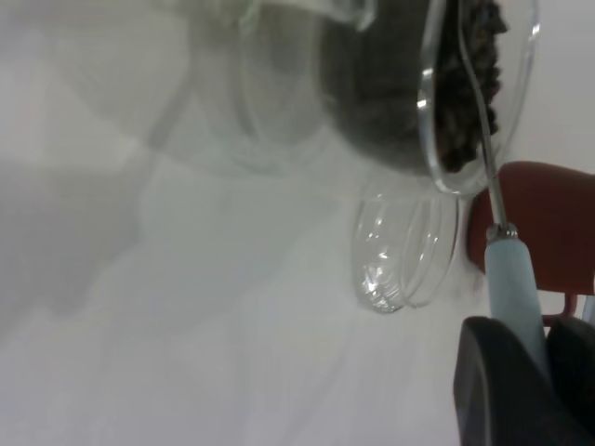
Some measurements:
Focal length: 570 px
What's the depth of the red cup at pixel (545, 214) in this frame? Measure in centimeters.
Roughly 38.0 cm from the viewpoint.
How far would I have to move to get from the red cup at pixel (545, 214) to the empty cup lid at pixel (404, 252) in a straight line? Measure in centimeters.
My estimate is 10.5 cm.
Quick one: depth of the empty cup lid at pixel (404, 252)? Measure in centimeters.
Estimated at 34.9 cm.
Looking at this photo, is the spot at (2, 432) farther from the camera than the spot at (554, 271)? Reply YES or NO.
NO
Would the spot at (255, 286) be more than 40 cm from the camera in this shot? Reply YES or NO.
NO
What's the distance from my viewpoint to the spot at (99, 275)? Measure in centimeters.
Estimated at 17.9 cm.
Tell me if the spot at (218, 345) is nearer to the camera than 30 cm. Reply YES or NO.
YES
